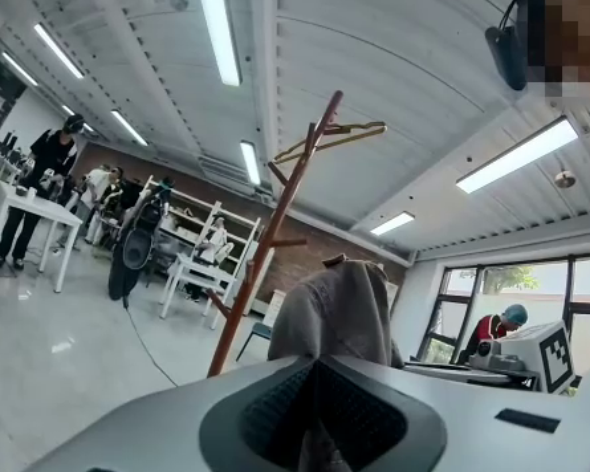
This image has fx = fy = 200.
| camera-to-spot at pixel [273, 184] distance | 4.2 meters |
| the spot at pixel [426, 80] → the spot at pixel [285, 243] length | 1.9 meters |
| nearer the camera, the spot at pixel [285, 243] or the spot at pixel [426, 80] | the spot at pixel [285, 243] |
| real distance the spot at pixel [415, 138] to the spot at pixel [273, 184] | 2.9 meters |
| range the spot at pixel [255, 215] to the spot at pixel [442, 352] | 5.2 meters |
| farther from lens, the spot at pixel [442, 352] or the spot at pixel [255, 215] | the spot at pixel [255, 215] |
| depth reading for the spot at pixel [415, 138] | 1.8 meters |
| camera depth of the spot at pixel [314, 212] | 5.0 meters |
